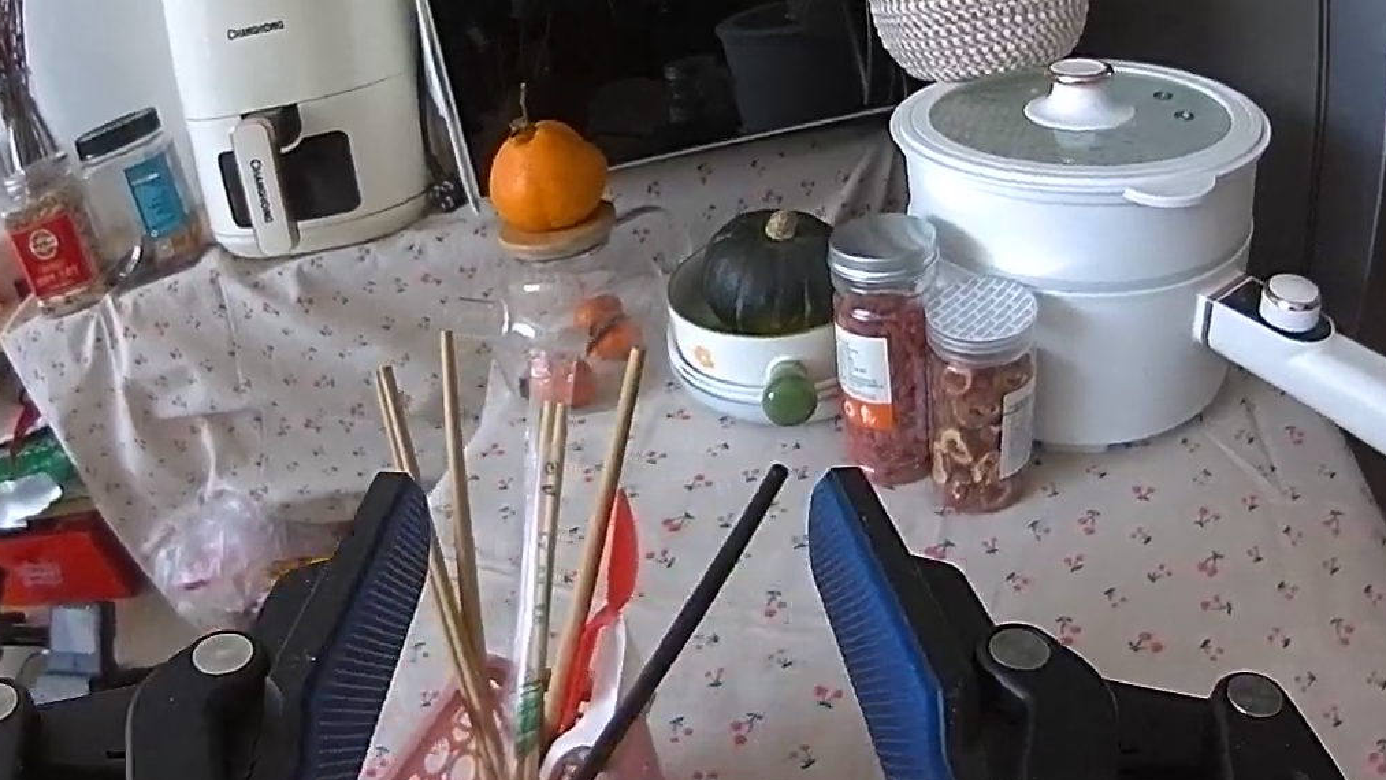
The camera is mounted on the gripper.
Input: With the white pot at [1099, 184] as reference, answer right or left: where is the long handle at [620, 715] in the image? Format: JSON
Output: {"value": "left"}
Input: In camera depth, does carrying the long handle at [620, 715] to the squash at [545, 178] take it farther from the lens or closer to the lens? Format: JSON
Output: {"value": "farther"}
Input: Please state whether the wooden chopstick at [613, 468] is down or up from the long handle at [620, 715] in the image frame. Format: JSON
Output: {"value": "up"}
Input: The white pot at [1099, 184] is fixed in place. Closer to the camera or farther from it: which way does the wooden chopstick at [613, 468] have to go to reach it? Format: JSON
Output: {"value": "farther"}
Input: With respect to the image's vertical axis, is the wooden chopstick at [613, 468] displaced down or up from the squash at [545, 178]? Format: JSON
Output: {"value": "down"}
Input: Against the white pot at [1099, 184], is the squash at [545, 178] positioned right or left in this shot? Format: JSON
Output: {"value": "left"}
